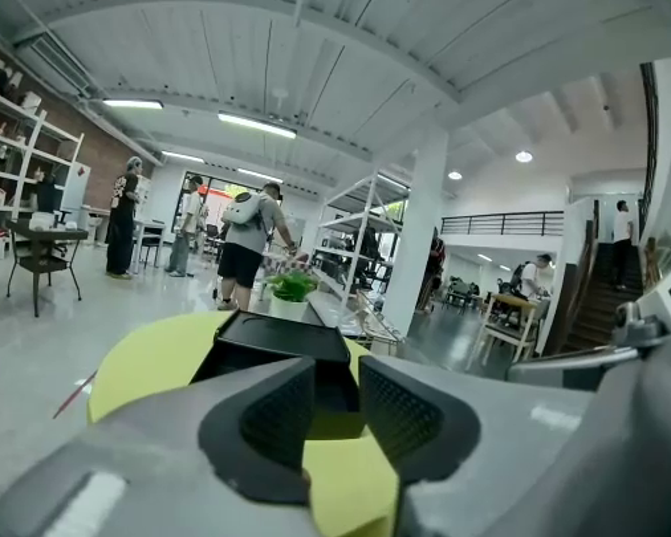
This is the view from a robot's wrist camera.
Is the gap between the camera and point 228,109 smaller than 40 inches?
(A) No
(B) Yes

A

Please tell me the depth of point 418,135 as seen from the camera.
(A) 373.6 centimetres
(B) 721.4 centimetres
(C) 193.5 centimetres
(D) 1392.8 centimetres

C

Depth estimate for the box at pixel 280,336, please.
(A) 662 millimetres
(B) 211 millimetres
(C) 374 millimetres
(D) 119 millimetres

C

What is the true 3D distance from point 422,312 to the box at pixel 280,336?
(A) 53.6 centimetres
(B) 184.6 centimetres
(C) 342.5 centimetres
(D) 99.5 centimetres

C

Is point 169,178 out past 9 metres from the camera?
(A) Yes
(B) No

B

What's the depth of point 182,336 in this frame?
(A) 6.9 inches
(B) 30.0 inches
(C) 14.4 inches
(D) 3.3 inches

C

